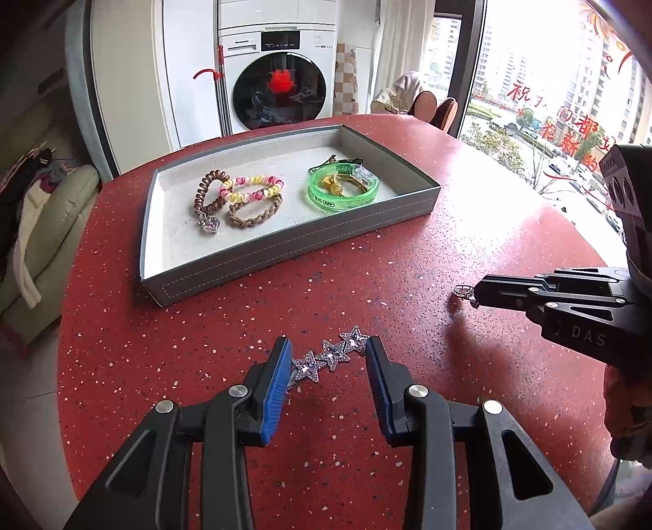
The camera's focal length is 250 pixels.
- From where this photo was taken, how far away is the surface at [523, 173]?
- About 321.2cm.
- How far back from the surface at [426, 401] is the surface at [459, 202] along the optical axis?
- About 21.7cm.
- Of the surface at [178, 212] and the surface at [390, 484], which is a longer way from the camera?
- The surface at [178, 212].
